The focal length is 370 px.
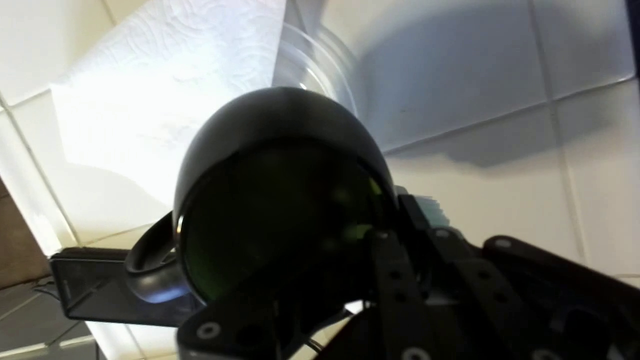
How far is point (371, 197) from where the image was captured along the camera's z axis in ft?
0.475

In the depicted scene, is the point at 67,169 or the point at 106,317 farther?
the point at 106,317

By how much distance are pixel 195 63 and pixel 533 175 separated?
0.893ft

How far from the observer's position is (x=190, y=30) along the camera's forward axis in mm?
265

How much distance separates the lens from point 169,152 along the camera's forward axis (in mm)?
324

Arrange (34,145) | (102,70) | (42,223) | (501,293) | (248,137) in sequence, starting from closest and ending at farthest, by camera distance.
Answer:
(501,293) → (248,137) → (102,70) → (34,145) → (42,223)

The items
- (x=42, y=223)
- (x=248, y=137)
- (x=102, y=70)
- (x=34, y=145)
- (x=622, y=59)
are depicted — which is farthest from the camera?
(x=42, y=223)

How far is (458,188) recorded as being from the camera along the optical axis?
29.6 centimetres

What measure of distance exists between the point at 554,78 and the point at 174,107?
0.289 m

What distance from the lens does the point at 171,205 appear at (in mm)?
358

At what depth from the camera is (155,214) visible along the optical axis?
1.194 feet

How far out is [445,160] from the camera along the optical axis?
0.292 meters

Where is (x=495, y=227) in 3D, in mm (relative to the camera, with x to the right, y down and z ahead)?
(141, 37, 300)

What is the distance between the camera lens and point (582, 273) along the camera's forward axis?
105mm

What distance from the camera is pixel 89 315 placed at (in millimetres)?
403

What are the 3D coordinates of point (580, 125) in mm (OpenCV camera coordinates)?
(185, -40, 263)

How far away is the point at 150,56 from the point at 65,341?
2.915ft

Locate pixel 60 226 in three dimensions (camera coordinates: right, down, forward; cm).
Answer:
(-27.8, 4.8, 38.9)

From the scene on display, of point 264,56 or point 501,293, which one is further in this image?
point 264,56

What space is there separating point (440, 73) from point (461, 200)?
0.102 meters

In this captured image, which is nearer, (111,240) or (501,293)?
(501,293)

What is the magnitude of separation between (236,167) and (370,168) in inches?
1.98

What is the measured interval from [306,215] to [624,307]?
99 millimetres
